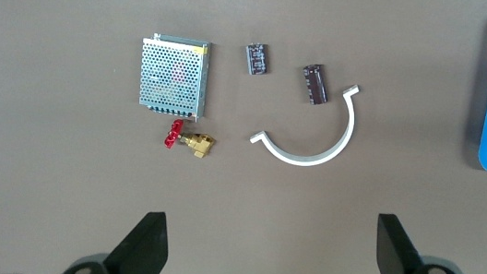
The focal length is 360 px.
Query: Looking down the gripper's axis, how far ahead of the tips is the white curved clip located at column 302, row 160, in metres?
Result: about 0.438 metres
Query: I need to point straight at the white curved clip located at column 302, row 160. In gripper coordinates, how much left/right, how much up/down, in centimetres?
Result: right 2.4 centimetres; down 8.3 centimetres
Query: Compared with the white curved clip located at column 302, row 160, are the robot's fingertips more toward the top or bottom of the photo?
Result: bottom
